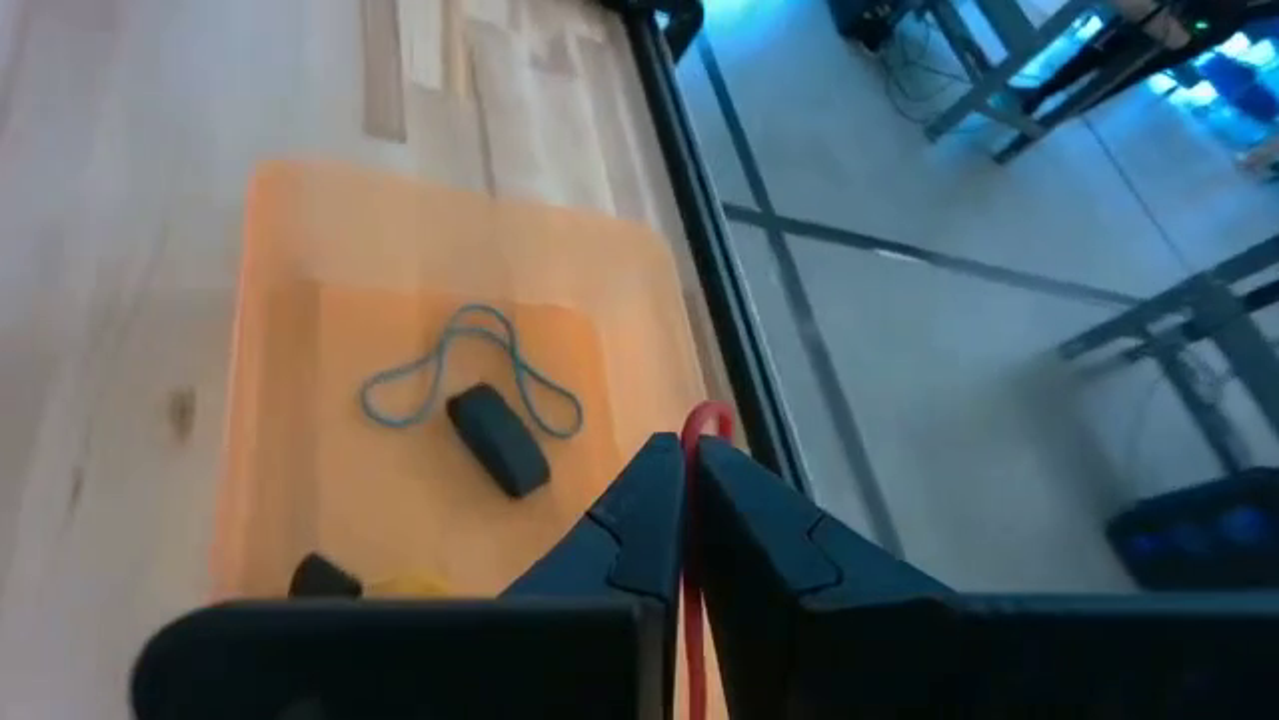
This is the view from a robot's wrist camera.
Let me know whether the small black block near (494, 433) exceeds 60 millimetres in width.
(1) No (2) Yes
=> (1)
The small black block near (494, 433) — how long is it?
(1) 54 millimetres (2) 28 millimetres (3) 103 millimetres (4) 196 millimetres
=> (1)
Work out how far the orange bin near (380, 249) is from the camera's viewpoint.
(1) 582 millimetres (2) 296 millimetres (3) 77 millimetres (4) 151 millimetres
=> (2)
